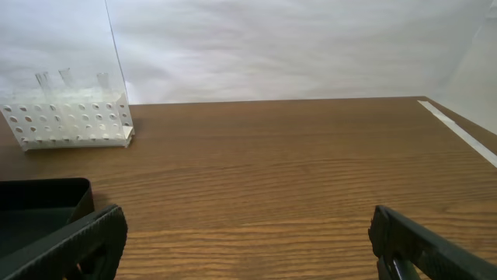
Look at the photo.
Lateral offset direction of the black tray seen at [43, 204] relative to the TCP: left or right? Left!
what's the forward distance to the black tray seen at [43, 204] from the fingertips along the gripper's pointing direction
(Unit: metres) Close to 0.137 m.
